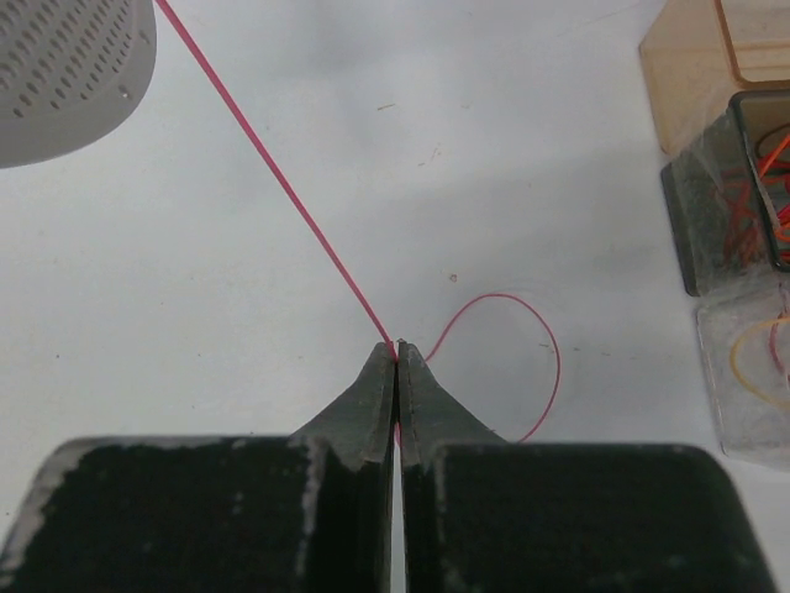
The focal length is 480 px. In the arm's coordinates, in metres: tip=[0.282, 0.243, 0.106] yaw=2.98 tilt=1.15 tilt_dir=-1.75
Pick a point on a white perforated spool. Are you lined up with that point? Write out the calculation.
White perforated spool: at (75, 56)
Going straight down, the gripper lands at: (390, 382)
Gap right in the picture ≈ -0.072 m
Gap up in the picture ≈ 0.055 m
Picture right, in the arm's axes = (cos(yaw), sin(yaw)) = (cos(2.98), sin(2.98)) = (-0.987, 0.161)
Picture up, in the arm's axes = (-sin(yaw), cos(yaw)) = (-0.161, -0.987)
Move = gap right × picture right + gap up × picture up = -0.072 × (-0.987, 0.161) + 0.055 × (-0.161, -0.987) = (0.062, -0.066) m
Target = tip + move = (0.282, 0.243) + (0.062, -0.066) = (0.344, 0.177) m
Length of the move = √(0.062² + (-0.066)²) = 0.091 m
Lined up (within 0.02 m)? 0.091 ≥ 0.02, so no
